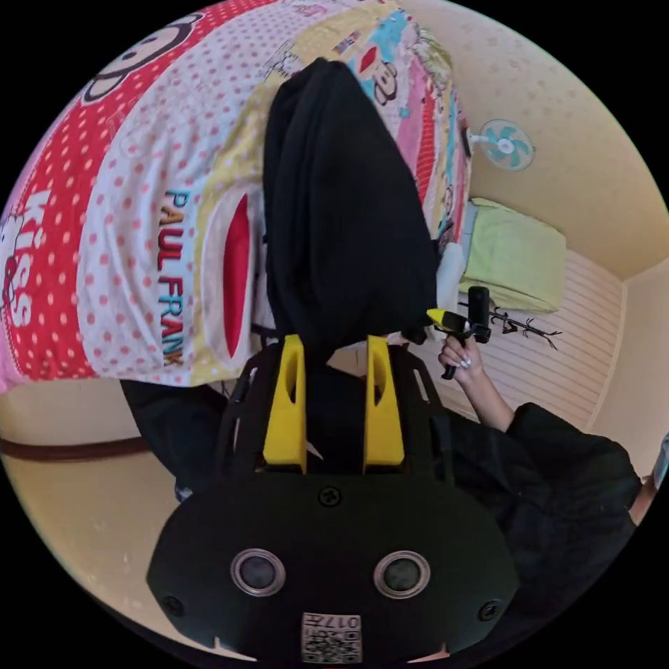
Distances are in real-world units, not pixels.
Query: If I drew a straight line from the spot at pixel 511,352 to the spot at pixel 486,248, how long would it be? A rough figure will do. Reply in plain English.
Result: 109 cm or so.
Query: What's the distance to the spot at pixel 511,352 from the camera position? A rough figure will do. Reply in plain English.
Result: I'd estimate 157 cm.
Query: Out of the spot at pixel 388,416 and the spot at pixel 257,275, which one is the farther away? Reply in plain English.
Result: The spot at pixel 257,275, it's more distant.
Query: Check whether the distance from the camera to the spot at pixel 486,248 exceeds 300 cm. (Y/N)
Result: N.
